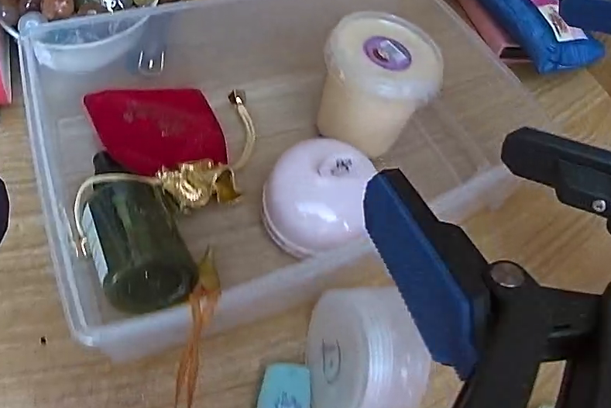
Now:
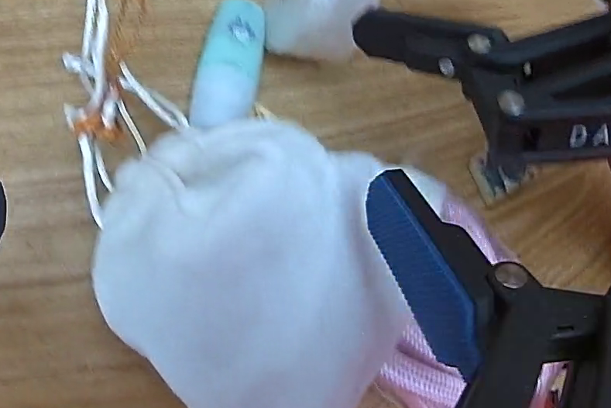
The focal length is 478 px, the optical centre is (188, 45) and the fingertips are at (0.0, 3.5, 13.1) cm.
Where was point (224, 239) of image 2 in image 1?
out of view
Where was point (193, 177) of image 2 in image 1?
out of view
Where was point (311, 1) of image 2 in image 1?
[360, 405]
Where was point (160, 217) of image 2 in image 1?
out of view
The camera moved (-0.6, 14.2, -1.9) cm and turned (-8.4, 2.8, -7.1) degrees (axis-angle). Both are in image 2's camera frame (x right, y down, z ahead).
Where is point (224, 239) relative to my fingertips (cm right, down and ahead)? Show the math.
Same point in image 1: out of view, so can't triangulate
Depth by eye ≈ 11.1 cm
Right of the camera ≈ 0.9 cm
Down from the camera ≈ 4.8 cm
Offset = (right, down, depth) − fingertips = (0.9, 4.8, 11.1) − (0.0, 3.5, 13.1) = (0.9, 1.3, -2.0) cm
Between the fingers? yes
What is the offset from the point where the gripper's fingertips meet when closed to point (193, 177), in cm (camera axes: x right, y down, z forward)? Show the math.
Same point in image 1: out of view, so can't triangulate
Depth by eye ≈ 12.4 cm
Right of the camera = (x − centre x) × depth / focal length = (193 − 188) × 12.4 / 478 = 0.1 cm
Down from the camera = (y − centre y) × depth / focal length = (177 − 45) × 12.4 / 478 = 3.4 cm
Offset = (right, down, depth) − fingertips = (0.1, 3.4, 12.4) − (0.0, 3.5, 13.1) = (0.1, -0.1, -0.7) cm
Between the fingers? yes
